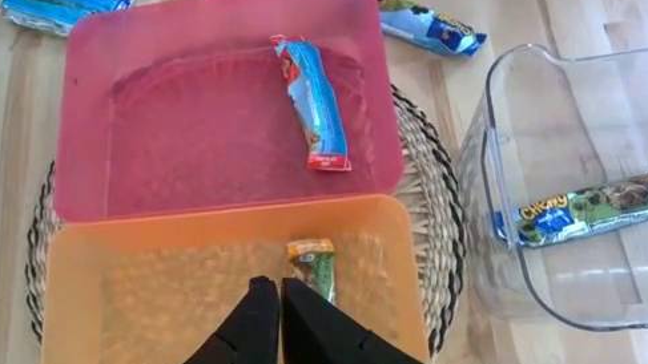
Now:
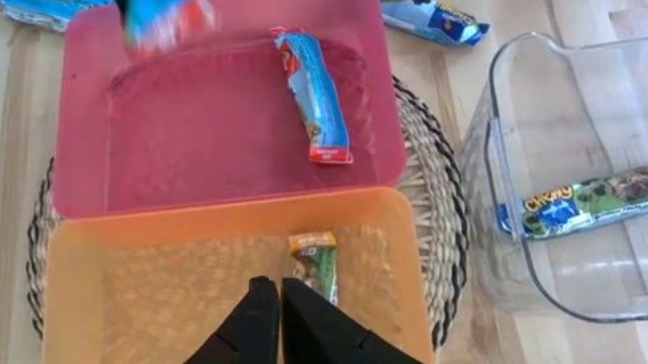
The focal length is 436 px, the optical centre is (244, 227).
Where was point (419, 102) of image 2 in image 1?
[417, 111]
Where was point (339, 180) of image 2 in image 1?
[338, 187]
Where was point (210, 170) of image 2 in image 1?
[210, 176]
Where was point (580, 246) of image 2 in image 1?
[575, 254]
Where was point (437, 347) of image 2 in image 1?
[433, 353]
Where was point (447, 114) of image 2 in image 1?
[445, 123]
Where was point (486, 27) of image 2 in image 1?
[483, 37]
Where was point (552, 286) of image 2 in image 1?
[547, 293]
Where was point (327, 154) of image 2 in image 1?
[326, 161]
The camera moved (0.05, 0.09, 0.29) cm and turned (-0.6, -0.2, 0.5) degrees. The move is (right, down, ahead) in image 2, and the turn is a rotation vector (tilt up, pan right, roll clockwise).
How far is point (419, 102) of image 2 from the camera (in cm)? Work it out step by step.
Match in image 1: (417, 111)
Lens distortion: small
Without the rotation = (417, 111) rotated by (0.6, 0.2, -0.5) degrees = (418, 104)
Parallax in y = 104 - 102 = 2 px, too small to triangulate
Estimated depth: about 36.2 cm
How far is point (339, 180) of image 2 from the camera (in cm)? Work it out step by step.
Match in image 1: (338, 187)
Lens distortion: small
Without the rotation = (338, 187) rotated by (0.6, 0.2, -0.5) degrees = (339, 182)
Parallax in y = 182 - 180 = 2 px, too small to triangulate
Estimated depth: about 35.5 cm
